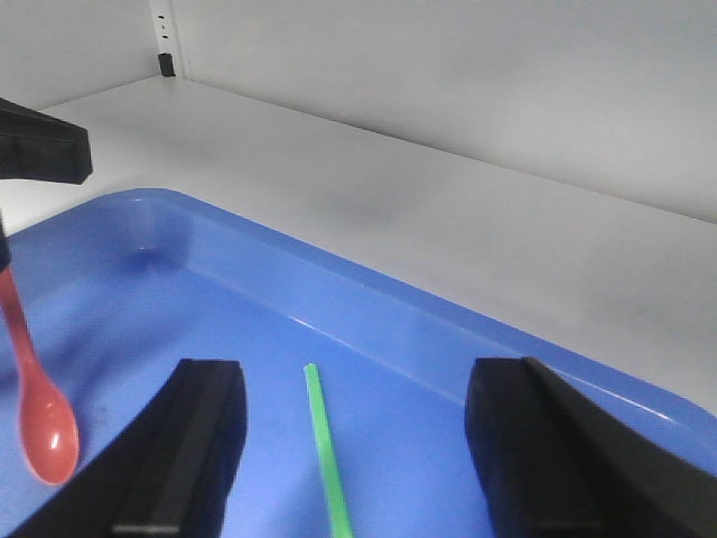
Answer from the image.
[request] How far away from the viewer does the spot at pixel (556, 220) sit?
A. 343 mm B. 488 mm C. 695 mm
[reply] A
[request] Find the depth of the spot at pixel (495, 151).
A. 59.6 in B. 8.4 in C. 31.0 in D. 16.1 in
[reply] D
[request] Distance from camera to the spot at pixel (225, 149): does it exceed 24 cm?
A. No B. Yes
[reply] B
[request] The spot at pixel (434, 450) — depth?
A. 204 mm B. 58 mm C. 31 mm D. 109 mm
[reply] A
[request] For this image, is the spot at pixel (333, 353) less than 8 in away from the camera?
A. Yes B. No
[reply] B
